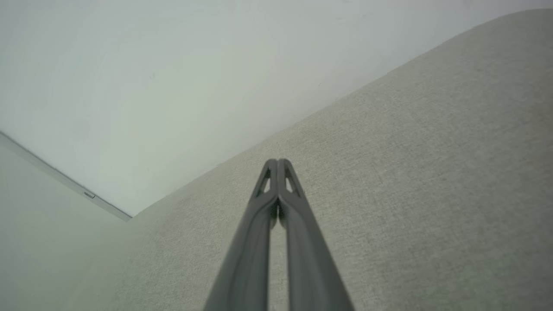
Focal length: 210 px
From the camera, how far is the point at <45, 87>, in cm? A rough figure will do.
62 centimetres.
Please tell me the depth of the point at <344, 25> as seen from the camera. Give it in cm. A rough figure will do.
49 centimetres.
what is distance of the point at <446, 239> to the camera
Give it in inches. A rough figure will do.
6 inches.
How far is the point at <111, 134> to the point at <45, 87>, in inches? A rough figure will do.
9 inches.
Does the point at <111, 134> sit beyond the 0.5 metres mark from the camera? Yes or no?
Yes.
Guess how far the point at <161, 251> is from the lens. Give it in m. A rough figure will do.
0.36 metres.
